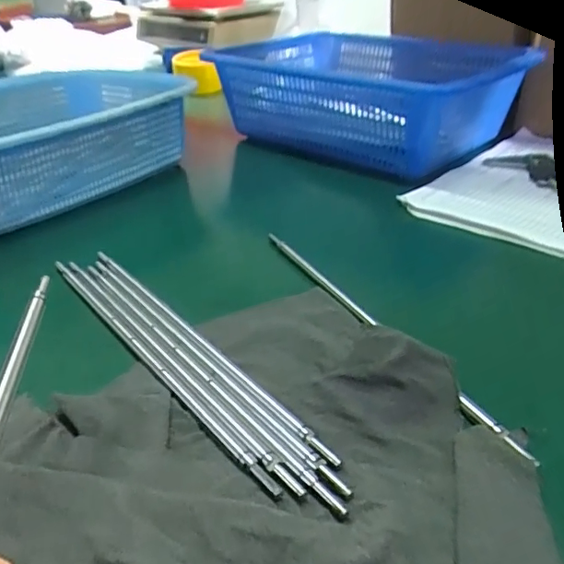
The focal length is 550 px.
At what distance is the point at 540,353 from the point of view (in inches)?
24.38

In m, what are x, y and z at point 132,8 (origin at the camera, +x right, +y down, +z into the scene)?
(-0.353, -0.644, 1.286)

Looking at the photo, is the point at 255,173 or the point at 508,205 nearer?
the point at 508,205

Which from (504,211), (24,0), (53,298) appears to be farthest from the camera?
(24,0)

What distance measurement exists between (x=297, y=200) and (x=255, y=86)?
144 millimetres

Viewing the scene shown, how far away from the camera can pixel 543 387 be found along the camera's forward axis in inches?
25.01

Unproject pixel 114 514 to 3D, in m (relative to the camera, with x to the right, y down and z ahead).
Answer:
(-0.071, 0.098, 0.231)

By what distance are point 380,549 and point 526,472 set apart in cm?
8.2

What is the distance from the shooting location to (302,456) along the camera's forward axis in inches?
10.25

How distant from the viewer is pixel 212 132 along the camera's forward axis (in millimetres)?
753

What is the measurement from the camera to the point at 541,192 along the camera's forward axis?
0.538 meters

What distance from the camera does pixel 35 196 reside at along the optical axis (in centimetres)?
49.0

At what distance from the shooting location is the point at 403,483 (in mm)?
252

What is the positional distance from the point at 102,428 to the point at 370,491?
0.132m

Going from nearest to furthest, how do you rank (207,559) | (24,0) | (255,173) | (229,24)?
(207,559), (255,173), (229,24), (24,0)

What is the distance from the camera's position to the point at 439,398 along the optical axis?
293 millimetres

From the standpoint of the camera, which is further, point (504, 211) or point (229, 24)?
point (229, 24)

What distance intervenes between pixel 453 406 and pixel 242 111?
505 millimetres

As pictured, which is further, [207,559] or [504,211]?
[504,211]

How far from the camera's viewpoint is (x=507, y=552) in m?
0.216

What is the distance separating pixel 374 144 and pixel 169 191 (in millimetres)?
244

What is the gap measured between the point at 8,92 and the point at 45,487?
1.666 ft

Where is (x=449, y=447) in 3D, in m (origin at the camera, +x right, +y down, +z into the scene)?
(0.083, 0.082, 0.270)
